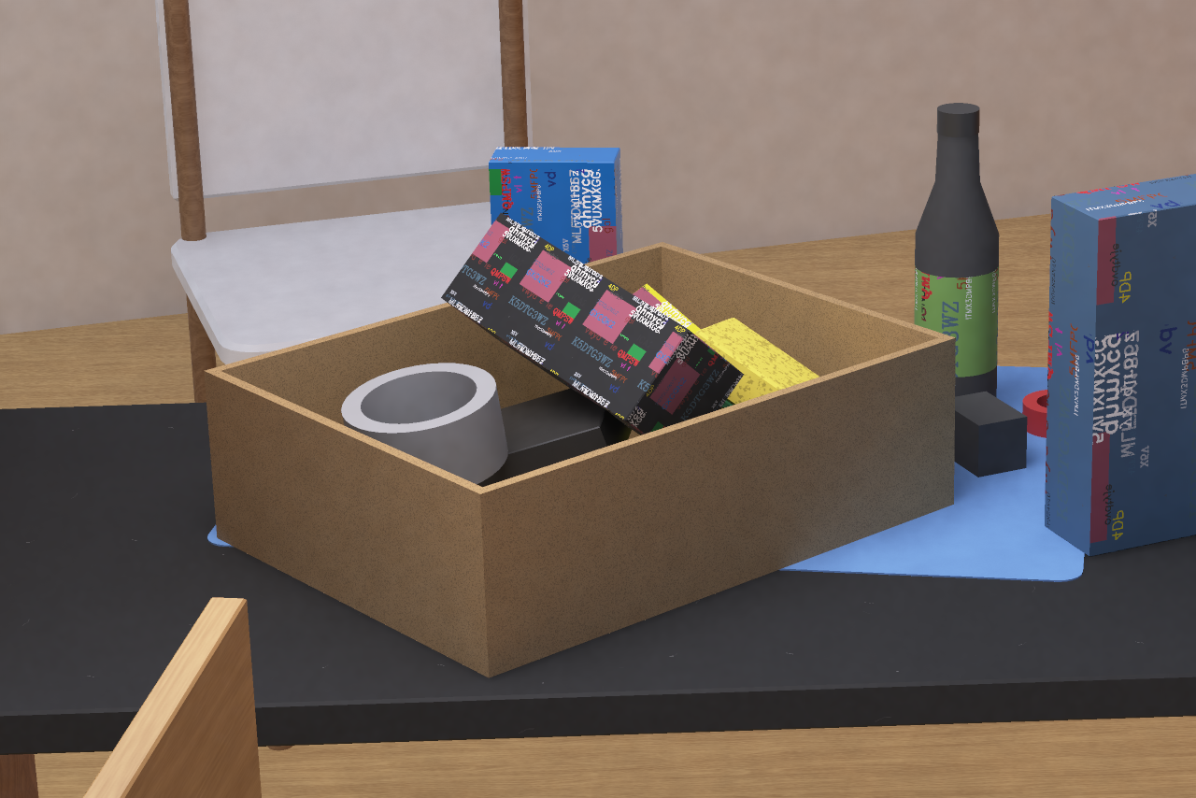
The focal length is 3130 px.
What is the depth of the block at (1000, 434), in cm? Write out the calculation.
Real span: about 4.9 cm
Edge pixels: (955, 434), (1026, 434)
Span in the image = 1026 - 955 = 71 px
Depth = focal length * real span / span in the image = 3130 * 4.9 / 71 = 216.0 cm
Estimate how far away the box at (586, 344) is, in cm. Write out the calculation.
Real span: about 7.2 cm
Edge pixels: (562, 381), (623, 289)
Span in the image = sqrt((623 - 562)^2 + (381 - 289)^2) = 110 px
Depth = focal length * real span / span in the image = 3130 * 7.2 / 110 = 204.9 cm
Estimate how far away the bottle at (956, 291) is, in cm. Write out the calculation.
Real span: about 21.1 cm
Edge pixels: (956, 103), (956, 395)
Span in the image = 395 - 103 = 292 px
Depth = focal length * real span / span in the image = 3130 * 21.1 / 292 = 226.2 cm
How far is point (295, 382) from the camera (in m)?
2.11
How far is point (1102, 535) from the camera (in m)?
2.03
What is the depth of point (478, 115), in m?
3.59
